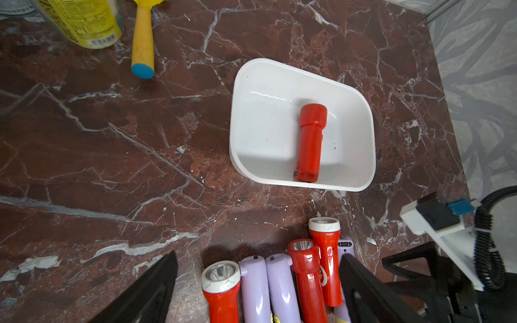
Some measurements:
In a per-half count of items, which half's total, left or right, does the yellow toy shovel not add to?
right

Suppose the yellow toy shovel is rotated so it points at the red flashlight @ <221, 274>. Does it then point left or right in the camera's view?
right

